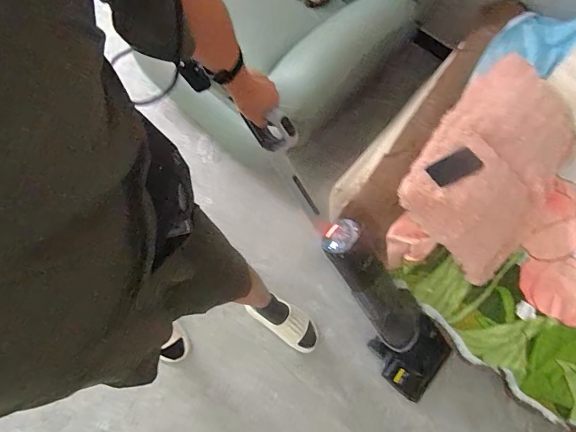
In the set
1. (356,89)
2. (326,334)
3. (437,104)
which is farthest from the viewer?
(356,89)

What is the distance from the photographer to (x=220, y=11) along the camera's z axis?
0.49 metres

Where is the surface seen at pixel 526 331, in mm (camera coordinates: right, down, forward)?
(710, 344, 1153)

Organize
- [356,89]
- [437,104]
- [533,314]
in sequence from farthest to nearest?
[356,89], [437,104], [533,314]

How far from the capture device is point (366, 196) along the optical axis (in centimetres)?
121.5

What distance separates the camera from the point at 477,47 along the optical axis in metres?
1.42

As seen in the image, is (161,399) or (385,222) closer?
(385,222)

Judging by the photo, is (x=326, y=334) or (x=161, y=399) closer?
(x=161, y=399)

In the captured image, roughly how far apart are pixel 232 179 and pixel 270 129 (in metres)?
0.88

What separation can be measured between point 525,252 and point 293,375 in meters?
0.90

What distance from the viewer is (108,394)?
1.36 meters

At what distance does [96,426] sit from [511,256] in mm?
1522

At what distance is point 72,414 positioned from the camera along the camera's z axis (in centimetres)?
133.6

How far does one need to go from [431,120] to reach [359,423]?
1086 mm

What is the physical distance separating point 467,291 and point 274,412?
797 millimetres

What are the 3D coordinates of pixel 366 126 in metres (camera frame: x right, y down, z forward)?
(0.380, -0.437, 1.838)

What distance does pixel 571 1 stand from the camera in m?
1.38

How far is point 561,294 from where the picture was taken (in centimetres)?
121.2

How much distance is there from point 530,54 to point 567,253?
716 millimetres

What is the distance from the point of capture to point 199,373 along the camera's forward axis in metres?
1.39

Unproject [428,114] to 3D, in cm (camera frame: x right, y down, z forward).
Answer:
(48.3, -35.0, 131.2)

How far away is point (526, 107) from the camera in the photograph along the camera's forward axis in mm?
1248

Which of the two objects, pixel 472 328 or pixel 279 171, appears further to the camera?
pixel 279 171
